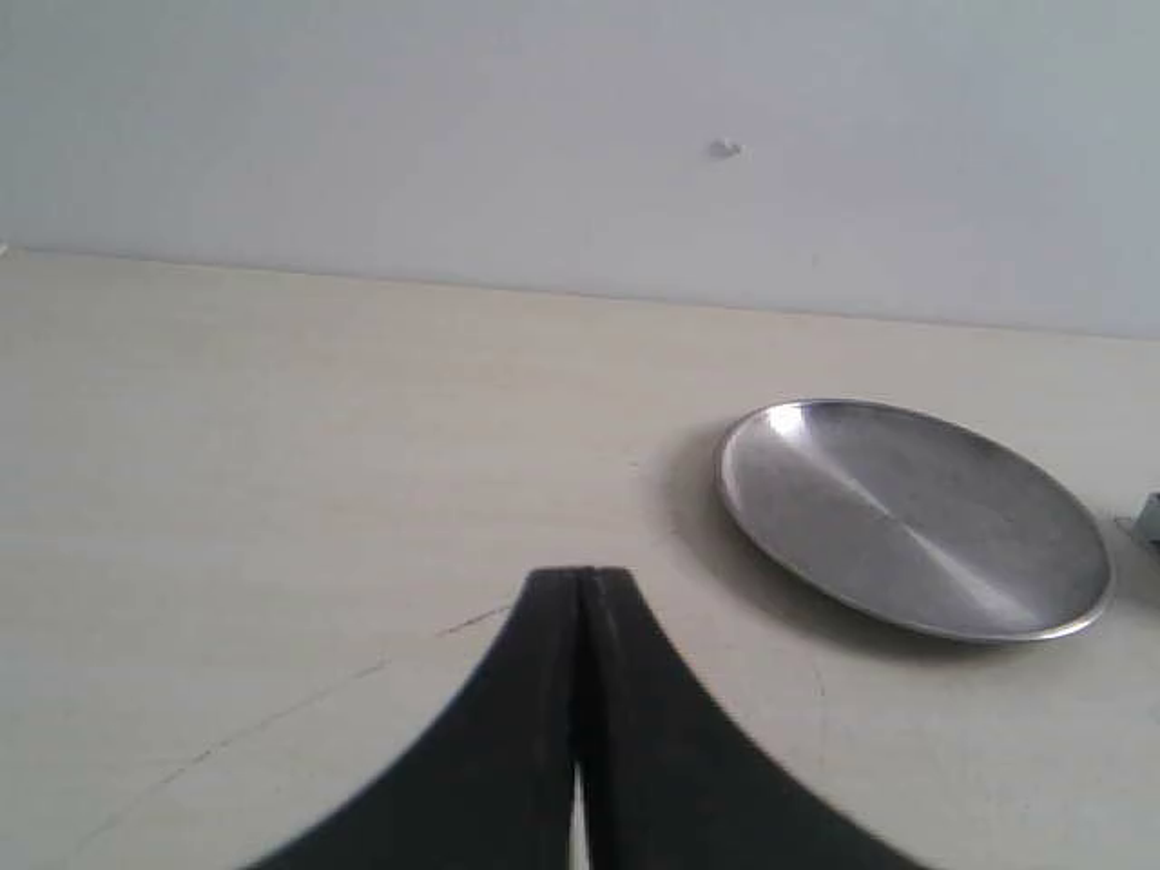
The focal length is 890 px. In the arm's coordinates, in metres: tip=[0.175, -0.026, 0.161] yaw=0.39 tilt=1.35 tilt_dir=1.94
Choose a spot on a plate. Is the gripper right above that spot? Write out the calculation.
Plate: pixel (914, 517)
Where the gripper would land: below the image
Error right in the image: about 0.201 m
Error up in the image: about 0.282 m
Image right, in the arm's axes = (cos(yaw), sin(yaw)) = (cos(0.39), sin(0.39)) = (0.925, 0.380)
Image up, in the arm's axes = (-sin(yaw), cos(yaw)) = (-0.380, 0.925)
Move = error right * image right + error up * image up = 0.201 * (0.925, 0.380) + 0.282 * (-0.380, 0.925) = (0.079, 0.337) m
New position = tip + move = (0.175, -0.026) + (0.079, 0.337) = (0.254, 0.311) m
Distance to move = sqrt(0.079^2 + 0.337^2) = 0.346 m
Lined up (within 0.02 m)? 0.346 >= 0.02, so no
